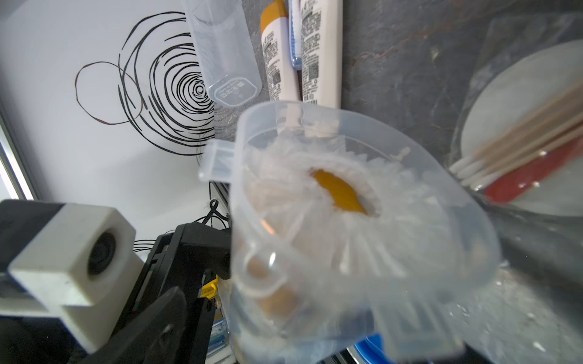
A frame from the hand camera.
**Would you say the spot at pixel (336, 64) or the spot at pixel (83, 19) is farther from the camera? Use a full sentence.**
Of the spot at pixel (336, 64) and the spot at pixel (83, 19), the one with the larger depth is the spot at pixel (83, 19).

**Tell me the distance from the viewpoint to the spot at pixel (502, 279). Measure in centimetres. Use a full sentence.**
The spot at pixel (502, 279) is at a depth of 9.9 cm.

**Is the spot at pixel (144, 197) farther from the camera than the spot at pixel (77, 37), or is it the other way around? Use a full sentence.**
As for the spot at pixel (144, 197) and the spot at pixel (77, 37), the farther away is the spot at pixel (144, 197).

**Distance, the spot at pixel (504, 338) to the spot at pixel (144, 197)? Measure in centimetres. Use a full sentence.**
From the spot at pixel (504, 338) to the spot at pixel (144, 197) it is 69.4 cm.

